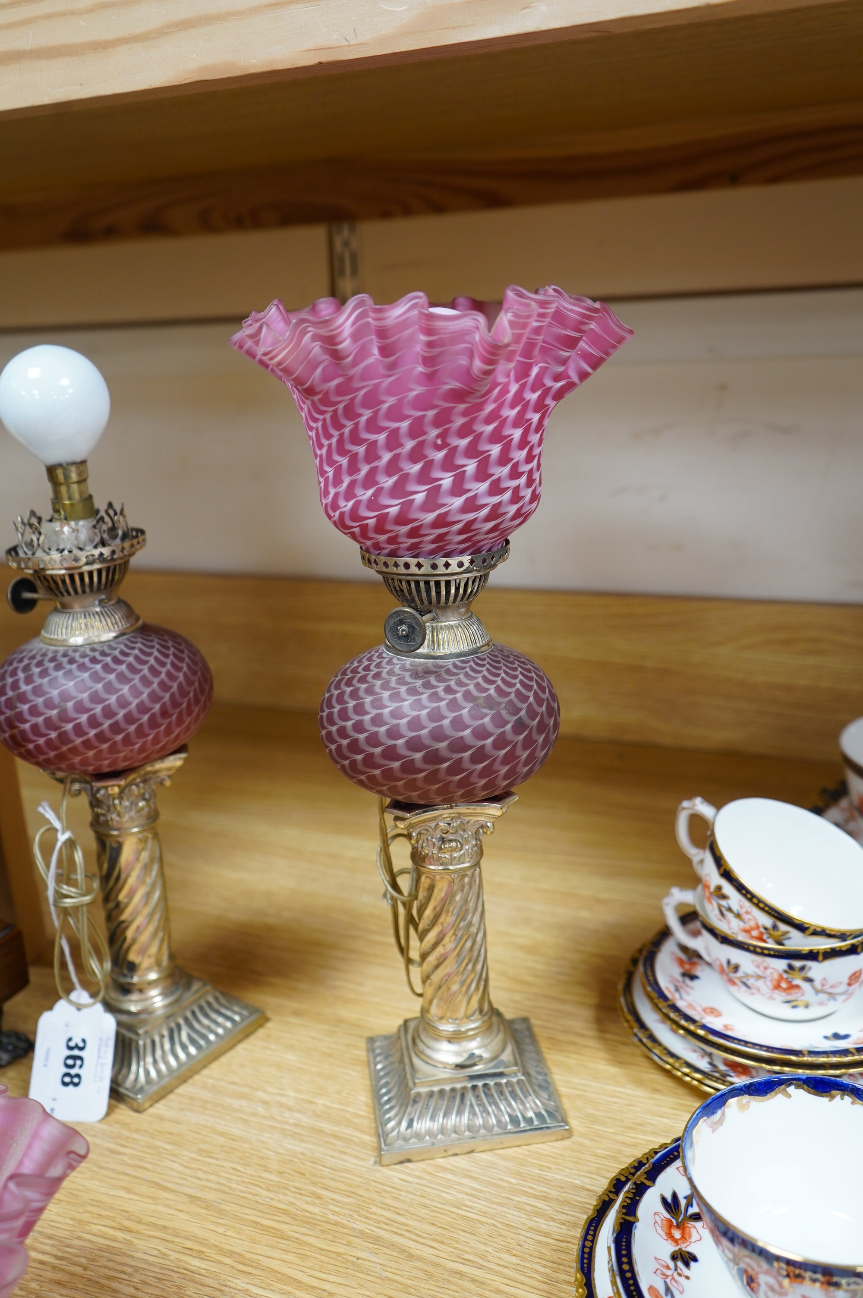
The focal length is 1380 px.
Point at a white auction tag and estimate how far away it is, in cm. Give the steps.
Location: (73, 1061)
Opposite edges: (69, 1122), (78, 992)
Size in the image = √((78 − 69)² + (1122 − 992)²) = 130 px
Physical size ≈ 7.3 cm
Distance = focal length × physical size ÷ size in the image = 1380 × 7.3 ÷ 130 = 77.5 cm
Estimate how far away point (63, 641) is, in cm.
73.9
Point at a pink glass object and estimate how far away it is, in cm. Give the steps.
Location: (429, 408)
Opposite edges: (305, 423), (628, 334)
Size in the image = √((628 − 305)² + (423 − 334)²) = 335 px
Physical size ≈ 15.4 cm
Distance = focal length × physical size ÷ size in the image = 1380 × 15.4 ÷ 335 = 63.4 cm
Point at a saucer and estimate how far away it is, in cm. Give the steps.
Location: (676, 1041)
Opposite edges: (619, 994), (731, 1085)
Size in the image = √((731 − 619)² + (1085 − 994)²) = 144 px
Physical size ≈ 8.0 cm
Distance = focal length × physical size ÷ size in the image = 1380 × 8.0 ÷ 144 = 76.7 cm
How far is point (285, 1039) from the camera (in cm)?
82.2
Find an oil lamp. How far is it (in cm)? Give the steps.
Location: (440, 670)
Opposite edges: (420, 294), (460, 1150)
Size in the image = √((460 − 420)² + (1150 − 294)²) = 857 px
Physical size ≈ 41.6 cm
Distance = focal length × physical size ÷ size in the image = 1380 × 41.6 ÷ 857 = 67.0 cm
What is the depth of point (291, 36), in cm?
61.6
